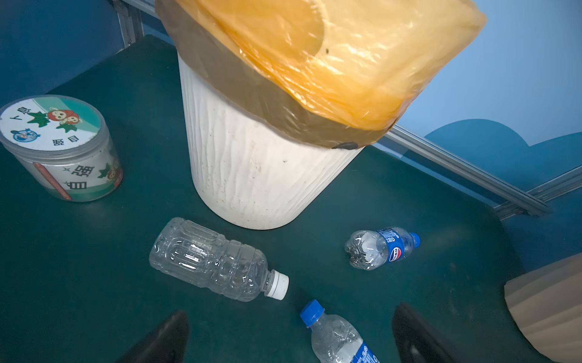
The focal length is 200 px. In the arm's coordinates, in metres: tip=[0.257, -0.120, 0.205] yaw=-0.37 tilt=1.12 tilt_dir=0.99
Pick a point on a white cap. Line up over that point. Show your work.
White cap: at (279, 285)
Where the gripper would land: (223, 332)
Gap right in the image ≈ 0.055 m
Gap up in the image ≈ 0.045 m
Image right, in the arm's axes = (cos(yaw), sin(yaw)) = (cos(-0.37), sin(-0.37)) = (0.932, -0.362)
Image up, in the arm's axes = (-sin(yaw), cos(yaw)) = (0.362, 0.932)
Move = gap right × image right + gap up × image up = 0.055 × (0.932, -0.362) + 0.045 × (0.362, 0.932) = (0.068, 0.022) m
Goal = tip + move = (0.257, -0.120) + (0.068, 0.022) = (0.325, -0.098) m
Distance to move = √(0.068² + 0.022²) = 0.071 m
Lined up before the move (within 0.02 m)? 0.071 ≥ 0.02, so no
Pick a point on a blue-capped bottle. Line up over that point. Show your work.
Blue-capped bottle: at (372, 247)
Where the gripper would land: (223, 332)
Gap right in the image ≈ 0.204 m
Gap up in the image ≈ 0.106 m
Image right, in the arm's axes = (cos(yaw), sin(yaw)) = (cos(-0.37), sin(-0.37)) = (0.932, -0.362)
Image up, in the arm's axes = (-sin(yaw), cos(yaw)) = (0.362, 0.932)
Move = gap right × image right + gap up × image up = 0.204 × (0.932, -0.362) + 0.106 × (0.362, 0.932) = (0.228, 0.025) m
Goal = tip + move = (0.257, -0.120) + (0.228, 0.025) = (0.485, -0.095) m
Distance to move = √(0.228² + 0.025²) = 0.229 m
Lined up before the move (within 0.02 m)? 0.229 ≥ 0.02, so no
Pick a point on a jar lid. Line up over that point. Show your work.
Jar lid: at (49, 125)
Where the gripper would land: (223, 332)
Gap right in the image ≈ -0.209 m
Gap up in the image ≈ 0.159 m
Image right, in the arm's axes = (cos(yaw), sin(yaw)) = (cos(-0.37), sin(-0.37)) = (0.932, -0.362)
Image up, in the arm's axes = (-sin(yaw), cos(yaw)) = (0.362, 0.932)
Move = gap right × image right + gap up × image up = -0.209 × (0.932, -0.362) + 0.159 × (0.362, 0.932) = (-0.137, 0.224) m
Goal = tip + move = (0.257, -0.120) + (-0.137, 0.224) = (0.120, 0.104) m
Distance to move = √((-0.137)² + 0.224²) = 0.263 m
Lined up before the move (within 0.02 m)? 0.263 ≥ 0.02, so no
